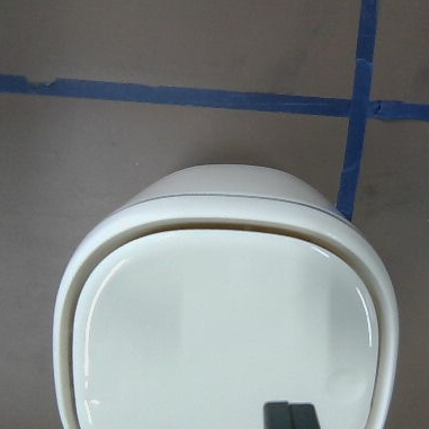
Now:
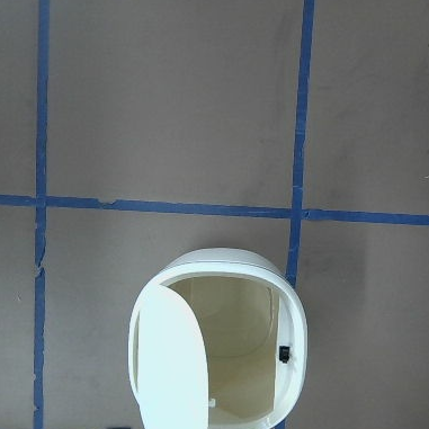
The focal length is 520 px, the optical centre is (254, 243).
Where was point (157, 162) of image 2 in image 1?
[123, 12]
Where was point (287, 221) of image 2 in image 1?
[344, 121]
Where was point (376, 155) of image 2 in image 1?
out of view
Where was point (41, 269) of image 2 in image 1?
out of view
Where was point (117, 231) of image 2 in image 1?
[61, 133]
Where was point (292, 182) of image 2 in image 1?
[354, 53]
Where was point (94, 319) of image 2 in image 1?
[32, 273]
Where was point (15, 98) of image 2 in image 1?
out of view
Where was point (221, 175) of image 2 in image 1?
[233, 37]
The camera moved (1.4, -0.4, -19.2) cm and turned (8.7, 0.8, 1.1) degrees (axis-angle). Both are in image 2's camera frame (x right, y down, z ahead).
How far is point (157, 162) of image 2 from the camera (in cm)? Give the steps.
Match in image 1: (123, 12)
Lens distortion: small
Corrected for the turn = (123, 12) rotated by (-8.7, -0.8, -1.1) degrees = (119, 103)
Shift in y = 103 − 162 = -59 px
Pixels from centre = 103 − 243 = -140 px
Depth = (focal length × move down − pixels from centre × move ahead) / shift = (520 × (-0.4) − (-140) × (-19.2)) / (-59) = (-208 − 2688) / (-59) = -2896 / (-59) = 49.1 cm
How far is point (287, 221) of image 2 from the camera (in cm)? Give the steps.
Match in image 1: (344, 121)
Lens distortion: small
Corrected for the turn = (344, 121) rotated by (-8.7, -0.8, -1.1) degrees = (333, 201)
Shift in x = 333 − 287 = 46 px
Pixels from centre = 333 − 254 = 79 px
Depth = (focal length × move right − pixels from centre × move ahead) / shift = (520 × 1.4 − 79 × (-19.2)) / 46 = (728 − (-1516.8)) / 46 = 2244.8 / 46 = 48.8 cm
